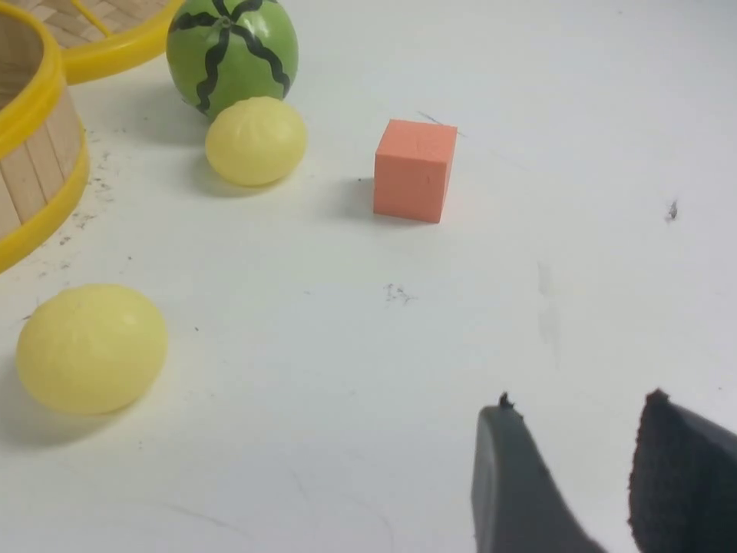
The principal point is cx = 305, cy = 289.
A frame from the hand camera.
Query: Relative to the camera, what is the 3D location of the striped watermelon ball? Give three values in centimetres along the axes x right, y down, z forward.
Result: (-3.9, -12.4, 36.7)
